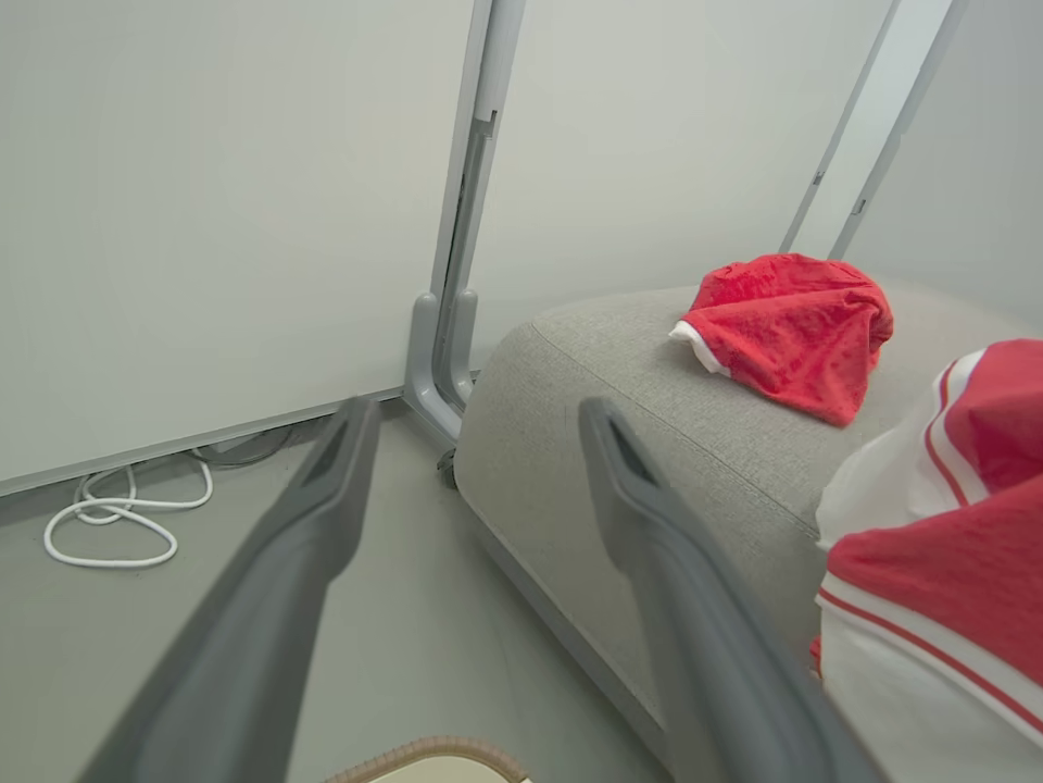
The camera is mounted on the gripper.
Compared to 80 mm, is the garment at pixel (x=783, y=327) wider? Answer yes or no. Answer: Yes.
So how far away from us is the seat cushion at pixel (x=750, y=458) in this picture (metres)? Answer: Roughly 0.379 m from the viewpoint.
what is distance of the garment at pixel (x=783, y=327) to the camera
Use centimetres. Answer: The garment at pixel (x=783, y=327) sits about 42.3 cm away.
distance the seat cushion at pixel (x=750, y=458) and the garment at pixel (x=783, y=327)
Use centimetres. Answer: Just about 11.7 cm.
